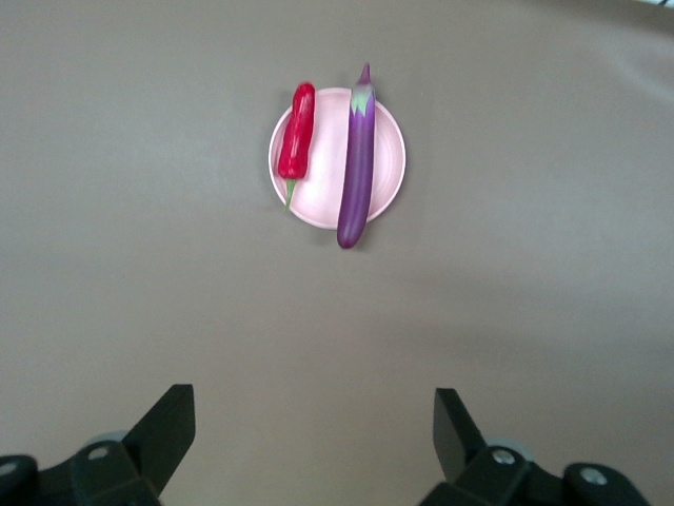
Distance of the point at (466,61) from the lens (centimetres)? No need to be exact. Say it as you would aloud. sixty centimetres
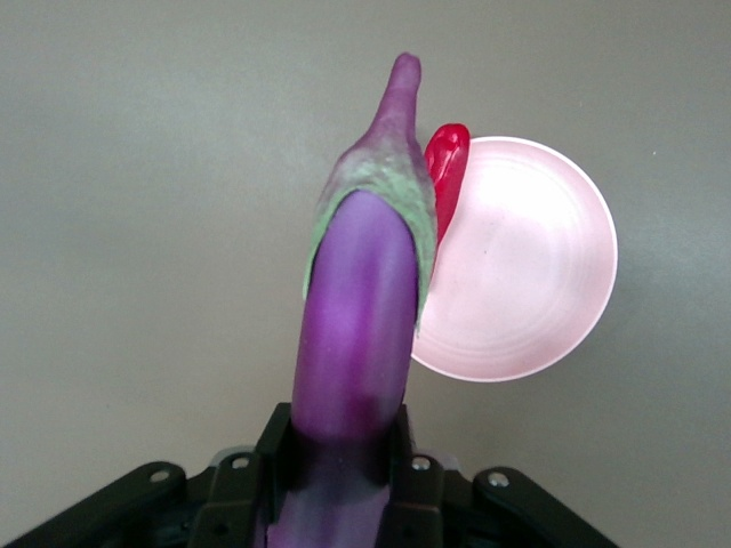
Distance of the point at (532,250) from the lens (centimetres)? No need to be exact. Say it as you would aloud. thirty-seven centimetres
